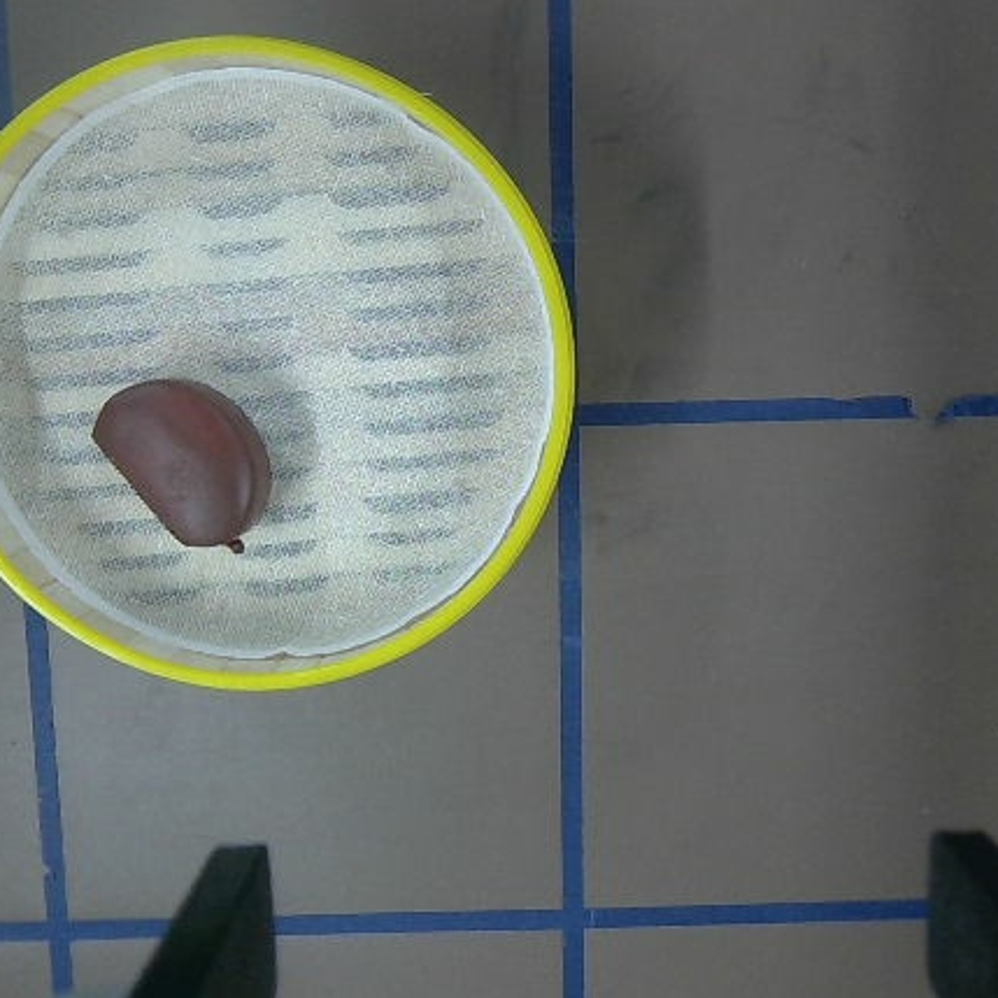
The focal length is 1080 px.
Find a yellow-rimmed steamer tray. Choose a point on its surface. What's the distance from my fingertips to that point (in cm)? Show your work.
Where the fingertips would meet: pixel (594, 860), depth ~ 16.0 cm
Yellow-rimmed steamer tray: pixel (245, 217), depth ~ 39.2 cm
Forward = object depth - fingertip depth = 39.2 - 16.0 = 23.2 cm
Right of the fingertips ~ -11.1 cm
Down from the fingertips ~ -14.7 cm
Straight-line distance = sqrt(forward**2 + right**2 + down**2) = sqrt(23.2**2 + (-11.1)**2 + (-14.7)**2) = 29.6 cm
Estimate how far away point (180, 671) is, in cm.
39.3
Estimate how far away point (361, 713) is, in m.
0.495
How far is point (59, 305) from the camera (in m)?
0.393
